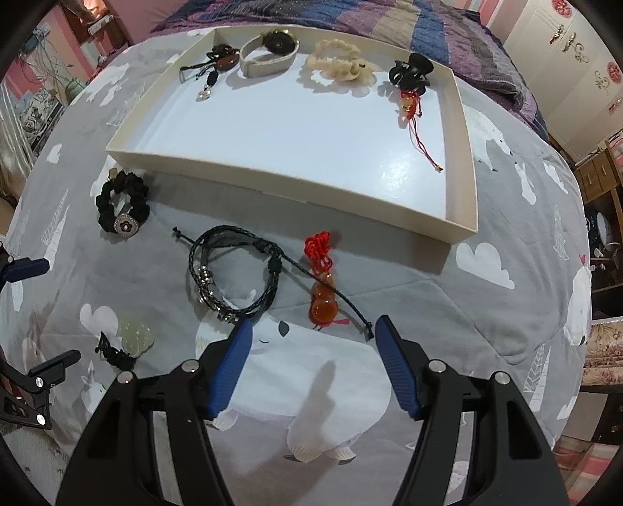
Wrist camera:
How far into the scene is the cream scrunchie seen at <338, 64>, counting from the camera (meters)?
0.187 meters
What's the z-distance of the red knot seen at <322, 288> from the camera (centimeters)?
16.0 centimeters
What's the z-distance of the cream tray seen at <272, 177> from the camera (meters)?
0.150 meters
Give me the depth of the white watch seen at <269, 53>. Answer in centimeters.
22.3 centimeters
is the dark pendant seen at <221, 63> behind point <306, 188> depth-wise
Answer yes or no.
yes
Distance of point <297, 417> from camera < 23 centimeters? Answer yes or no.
yes
